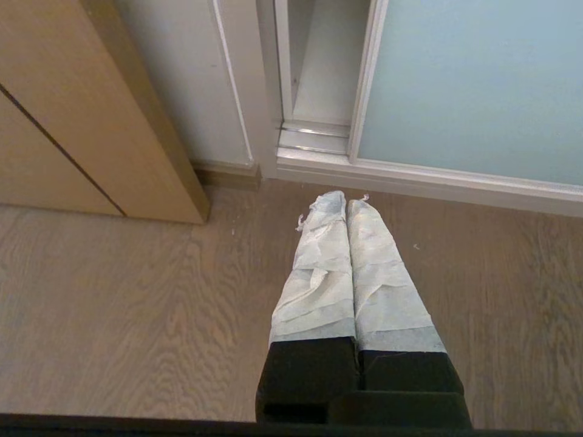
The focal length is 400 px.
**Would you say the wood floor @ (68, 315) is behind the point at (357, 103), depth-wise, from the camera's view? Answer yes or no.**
yes

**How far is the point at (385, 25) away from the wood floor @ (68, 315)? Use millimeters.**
720 millimeters or so.

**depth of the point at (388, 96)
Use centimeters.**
I'd say 59.8 centimeters.

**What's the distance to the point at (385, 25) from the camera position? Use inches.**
19.2 inches.

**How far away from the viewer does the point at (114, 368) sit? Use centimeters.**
I'd estimate 69.4 centimeters.

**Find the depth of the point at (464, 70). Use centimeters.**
I'd estimate 53.1 centimeters.

